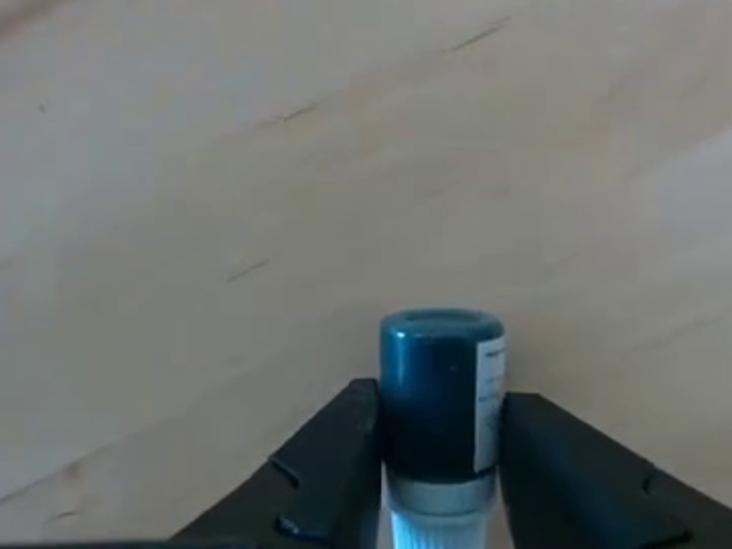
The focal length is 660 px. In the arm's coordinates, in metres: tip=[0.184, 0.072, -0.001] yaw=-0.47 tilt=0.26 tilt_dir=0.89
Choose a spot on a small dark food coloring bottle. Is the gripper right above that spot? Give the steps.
Small dark food coloring bottle: pixel (441, 383)
Spot straight below the gripper: (446, 415)
Offset right in the picture ≈ -0.002 m
Offset up in the picture ≈ 0.007 m
Picture right, in the arm's axes = (cos(yaw), sin(yaw)) = (cos(-0.47), sin(-0.47)) = (0.892, -0.453)
Picture up, in the arm's axes = (-sin(yaw), cos(yaw)) = (0.453, 0.892)
Move = offset right × picture right + offset up × picture up = -0.002 × (0.892, -0.453) + 0.007 × (0.453, 0.892) = (0.001, 0.007) m
Goal = tip + move = (0.184, 0.072) + (0.001, 0.007) = (0.185, 0.079) m
Length of the move = √(0.001² + 0.007²) = 0.007 m
Lined up (within 0.02 m)? 0.007 < 0.02, so yes
